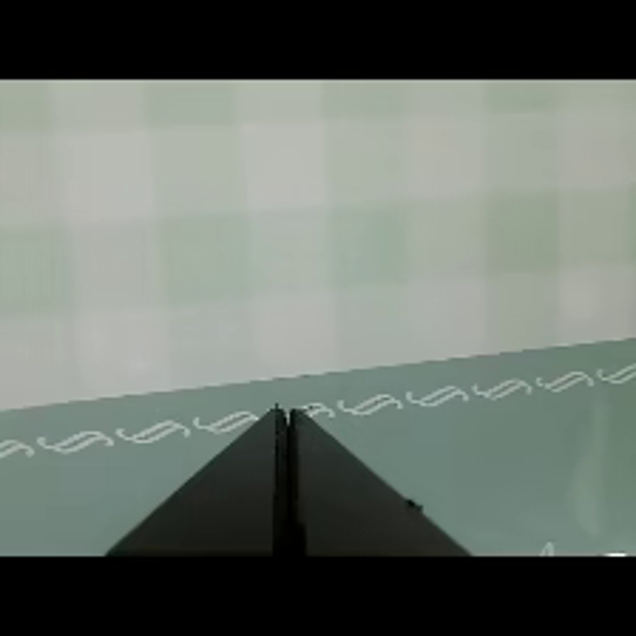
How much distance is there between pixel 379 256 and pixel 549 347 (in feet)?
0.335

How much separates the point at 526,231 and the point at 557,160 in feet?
0.123

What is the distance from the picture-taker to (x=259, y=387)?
12.60 inches

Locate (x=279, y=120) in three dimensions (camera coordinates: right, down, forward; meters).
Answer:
(-0.008, -0.093, 0.305)

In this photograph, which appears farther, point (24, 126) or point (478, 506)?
point (478, 506)

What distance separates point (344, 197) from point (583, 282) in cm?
13.1

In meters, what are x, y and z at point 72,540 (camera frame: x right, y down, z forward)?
(-0.103, 0.098, 0.314)

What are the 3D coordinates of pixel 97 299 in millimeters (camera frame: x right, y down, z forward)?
(-87, -13, 300)

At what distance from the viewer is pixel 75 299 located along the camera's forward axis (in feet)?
0.979

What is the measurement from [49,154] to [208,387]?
0.402 feet

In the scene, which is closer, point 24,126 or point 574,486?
point 24,126

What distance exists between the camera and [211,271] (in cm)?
30.8

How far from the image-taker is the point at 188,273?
0.306 metres

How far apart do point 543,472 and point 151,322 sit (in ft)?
0.703

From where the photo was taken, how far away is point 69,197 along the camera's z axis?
29.2 cm

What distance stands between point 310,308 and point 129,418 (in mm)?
98

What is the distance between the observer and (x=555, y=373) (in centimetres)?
34.9

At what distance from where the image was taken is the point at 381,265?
1.060 feet

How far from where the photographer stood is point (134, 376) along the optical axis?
30.8cm

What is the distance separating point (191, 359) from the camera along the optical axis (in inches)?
12.28
